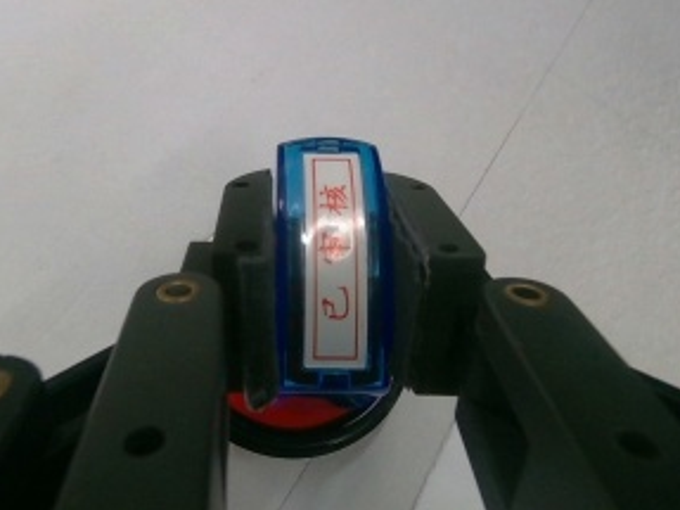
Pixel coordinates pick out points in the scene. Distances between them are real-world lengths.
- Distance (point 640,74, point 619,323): 11.5 centimetres
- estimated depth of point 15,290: 13.6 centimetres
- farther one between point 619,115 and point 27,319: Point 619,115
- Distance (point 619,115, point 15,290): 22.8 centimetres
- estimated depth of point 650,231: 19.9 centimetres
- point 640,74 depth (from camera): 23.0 centimetres
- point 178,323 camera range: 7.1 centimetres
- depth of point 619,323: 18.0 centimetres
